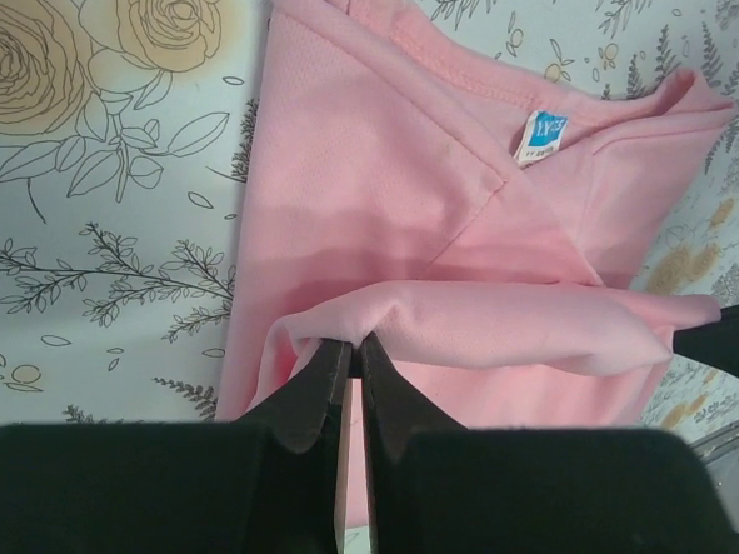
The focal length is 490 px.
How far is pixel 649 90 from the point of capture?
23.5cm

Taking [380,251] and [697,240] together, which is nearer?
[380,251]

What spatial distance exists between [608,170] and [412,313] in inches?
5.28

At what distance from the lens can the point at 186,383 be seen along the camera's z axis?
179mm

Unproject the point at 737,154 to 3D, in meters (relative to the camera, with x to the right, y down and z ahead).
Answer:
(0.225, -0.075, 0.303)

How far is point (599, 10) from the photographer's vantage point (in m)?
0.20

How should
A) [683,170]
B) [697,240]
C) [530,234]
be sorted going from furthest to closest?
[697,240]
[683,170]
[530,234]

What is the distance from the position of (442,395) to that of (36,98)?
18.5cm

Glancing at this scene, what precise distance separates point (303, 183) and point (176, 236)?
0.142ft

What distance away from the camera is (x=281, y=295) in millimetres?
173

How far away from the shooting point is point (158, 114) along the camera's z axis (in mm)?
134

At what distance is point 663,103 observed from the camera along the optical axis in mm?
234

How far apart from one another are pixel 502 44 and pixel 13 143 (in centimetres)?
16.0

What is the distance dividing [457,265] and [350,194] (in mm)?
61

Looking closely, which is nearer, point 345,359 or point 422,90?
point 345,359

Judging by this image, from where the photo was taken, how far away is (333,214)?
17.0 centimetres

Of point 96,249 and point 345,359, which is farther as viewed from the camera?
point 96,249

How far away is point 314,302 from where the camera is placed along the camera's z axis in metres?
0.18

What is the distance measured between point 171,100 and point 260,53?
29 millimetres

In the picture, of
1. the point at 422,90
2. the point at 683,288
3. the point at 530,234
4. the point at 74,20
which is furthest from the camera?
the point at 683,288

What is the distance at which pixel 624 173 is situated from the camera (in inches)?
9.29

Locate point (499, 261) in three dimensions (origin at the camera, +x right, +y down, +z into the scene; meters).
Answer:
(0.057, -0.007, 0.215)

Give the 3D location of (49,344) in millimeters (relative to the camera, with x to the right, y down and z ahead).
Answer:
(-99, 21, 147)
